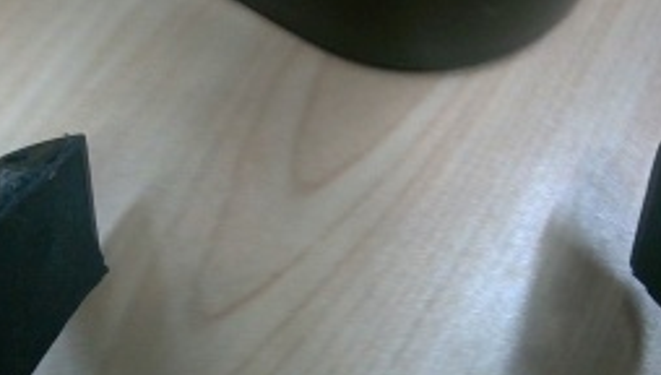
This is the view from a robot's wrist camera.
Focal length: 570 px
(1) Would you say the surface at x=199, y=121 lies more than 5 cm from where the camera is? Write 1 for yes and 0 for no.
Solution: 1
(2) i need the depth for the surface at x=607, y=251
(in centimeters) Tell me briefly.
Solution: Seen from the camera, the surface at x=607, y=251 lies at a depth of 10.3 cm.
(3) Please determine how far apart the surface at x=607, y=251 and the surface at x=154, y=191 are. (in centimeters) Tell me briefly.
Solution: distance from the surface at x=607, y=251 to the surface at x=154, y=191 is roughly 8.2 cm
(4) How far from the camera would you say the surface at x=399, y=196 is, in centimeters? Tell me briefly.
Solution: Relative to the camera, the surface at x=399, y=196 sits at a depth of 10.4 cm.
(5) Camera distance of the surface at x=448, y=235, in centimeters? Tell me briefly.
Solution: In this image, the depth of the surface at x=448, y=235 is roughly 10.2 cm.
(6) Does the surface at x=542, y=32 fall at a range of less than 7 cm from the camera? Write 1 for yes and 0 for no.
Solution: 0
